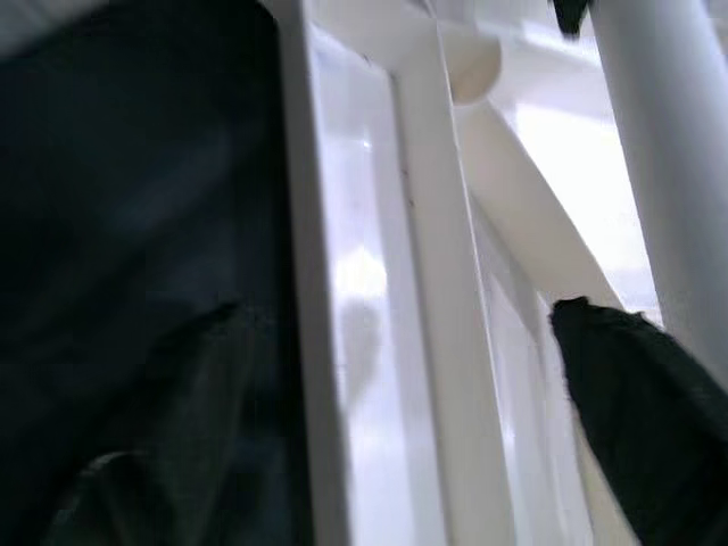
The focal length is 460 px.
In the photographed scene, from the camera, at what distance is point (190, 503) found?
0.238 feet

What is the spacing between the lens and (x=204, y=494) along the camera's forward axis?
7.8cm

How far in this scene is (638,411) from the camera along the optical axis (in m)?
0.074

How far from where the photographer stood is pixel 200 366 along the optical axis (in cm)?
7.3

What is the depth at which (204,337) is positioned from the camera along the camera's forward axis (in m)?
0.079

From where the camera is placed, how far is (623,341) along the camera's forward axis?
78 mm

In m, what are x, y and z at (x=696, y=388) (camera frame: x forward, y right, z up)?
(0.065, 0.047, -0.017)

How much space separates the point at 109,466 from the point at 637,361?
0.258ft

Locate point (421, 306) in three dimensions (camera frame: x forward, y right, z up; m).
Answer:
(0.198, 0.024, -0.016)

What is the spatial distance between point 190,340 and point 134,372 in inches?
0.61

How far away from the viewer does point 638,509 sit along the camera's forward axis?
0.235 feet

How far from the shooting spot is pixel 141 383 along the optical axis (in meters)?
0.063

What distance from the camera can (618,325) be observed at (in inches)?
2.54

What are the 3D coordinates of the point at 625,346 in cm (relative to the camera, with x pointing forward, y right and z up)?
(7.7, 4.4, -1.3)
